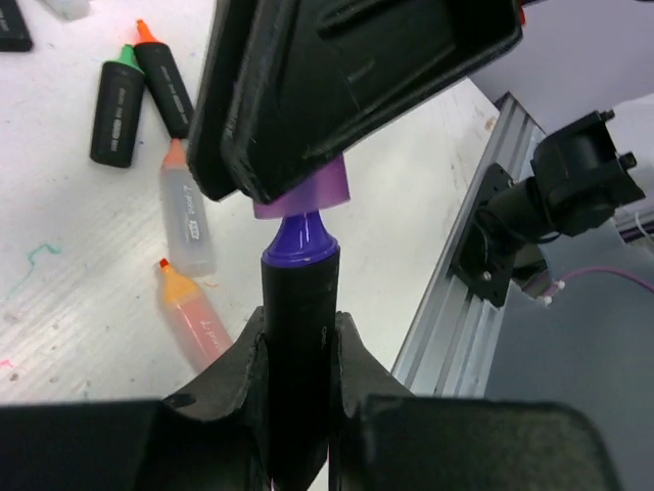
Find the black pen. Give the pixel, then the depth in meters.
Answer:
(298, 292), 0.099 meters

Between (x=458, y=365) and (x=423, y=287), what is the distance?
7.4 centimetres

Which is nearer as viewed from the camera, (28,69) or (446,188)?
(28,69)

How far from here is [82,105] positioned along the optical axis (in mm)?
259

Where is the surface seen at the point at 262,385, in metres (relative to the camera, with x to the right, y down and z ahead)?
(-0.016, 0.031, 0.090)

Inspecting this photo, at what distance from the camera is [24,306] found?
0.665 ft

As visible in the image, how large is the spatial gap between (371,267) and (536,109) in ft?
1.547

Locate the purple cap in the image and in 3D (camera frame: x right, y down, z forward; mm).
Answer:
[304,192], at (-7, -13, 91)

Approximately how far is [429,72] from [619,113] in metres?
0.339

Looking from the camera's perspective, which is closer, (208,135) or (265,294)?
(208,135)

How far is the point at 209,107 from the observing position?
0.078 m

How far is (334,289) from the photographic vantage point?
10.6 cm

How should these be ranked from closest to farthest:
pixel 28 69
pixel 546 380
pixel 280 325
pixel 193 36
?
pixel 280 325 < pixel 28 69 < pixel 193 36 < pixel 546 380

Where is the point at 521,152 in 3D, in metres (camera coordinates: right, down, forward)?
(0.273, -0.139, 0.575)

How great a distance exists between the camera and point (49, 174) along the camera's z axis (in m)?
0.233

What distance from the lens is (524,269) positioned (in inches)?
17.50

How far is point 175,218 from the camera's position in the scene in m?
0.254

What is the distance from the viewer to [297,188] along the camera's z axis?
0.297 ft

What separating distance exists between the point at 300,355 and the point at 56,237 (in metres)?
0.192
